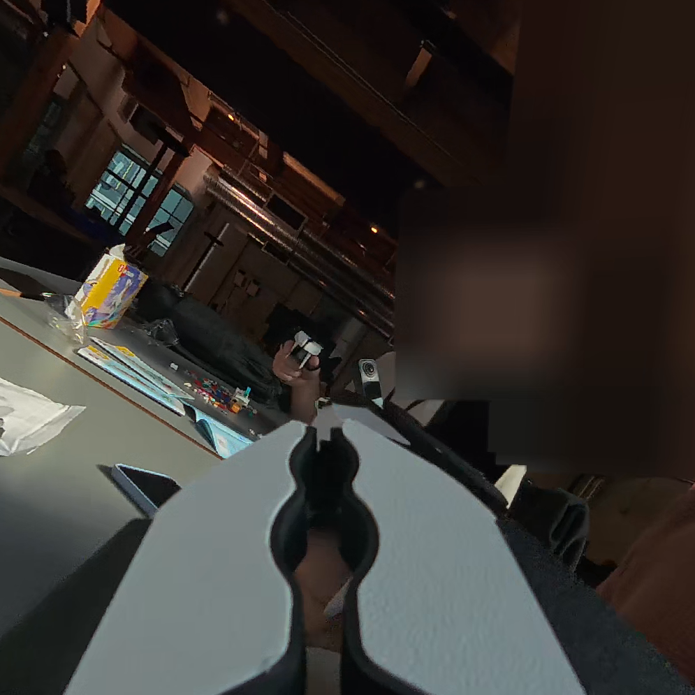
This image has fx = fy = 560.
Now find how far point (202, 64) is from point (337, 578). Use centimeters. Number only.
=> 564.8
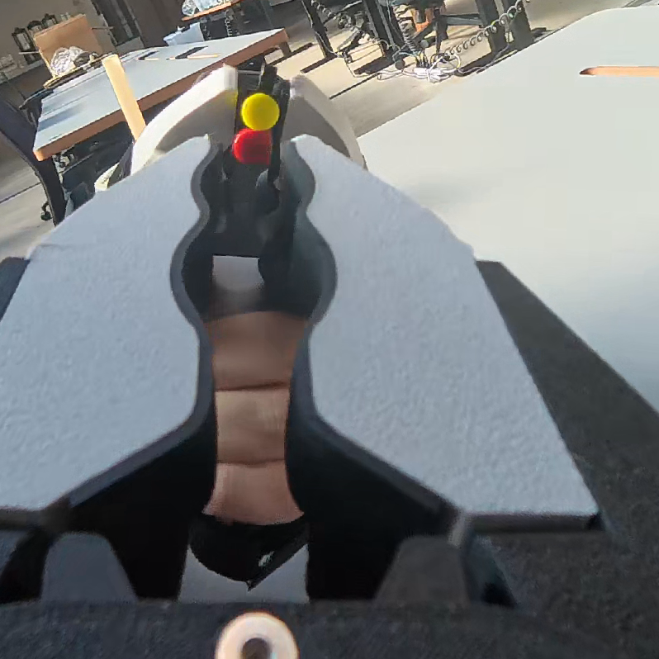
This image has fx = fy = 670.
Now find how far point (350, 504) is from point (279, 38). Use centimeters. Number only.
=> 181.2
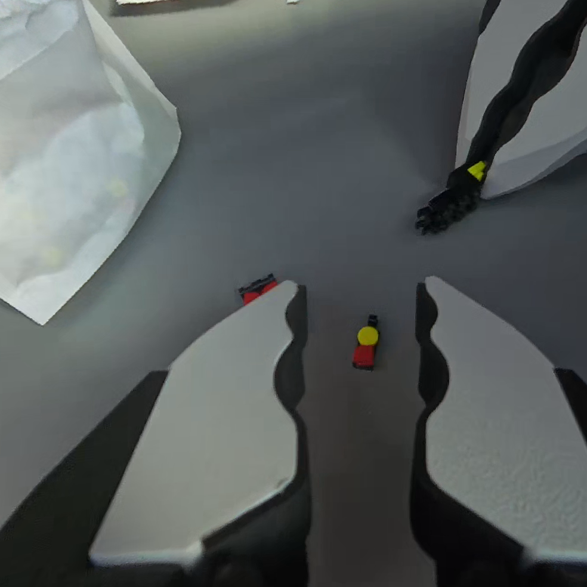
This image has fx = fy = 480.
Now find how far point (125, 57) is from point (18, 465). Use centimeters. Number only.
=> 18.5
